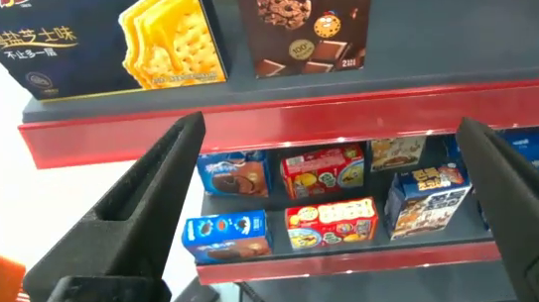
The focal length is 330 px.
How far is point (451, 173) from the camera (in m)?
0.468
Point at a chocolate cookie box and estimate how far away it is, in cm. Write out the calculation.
Position in the image: (226, 238)
Edges: (183, 242), (268, 233)
Span in pixels = sqrt((268 - 183)**2 + (242 - 233)**2) = 85 px
True span ~ 13.1 cm
Depth = focal length * true span / span in pixels = 330 * 13.1 / 85 = 50.9 cm
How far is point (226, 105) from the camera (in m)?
0.261
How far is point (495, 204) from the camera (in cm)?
10.0
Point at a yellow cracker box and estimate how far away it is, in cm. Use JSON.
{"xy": [102, 35], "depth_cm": 23.2}
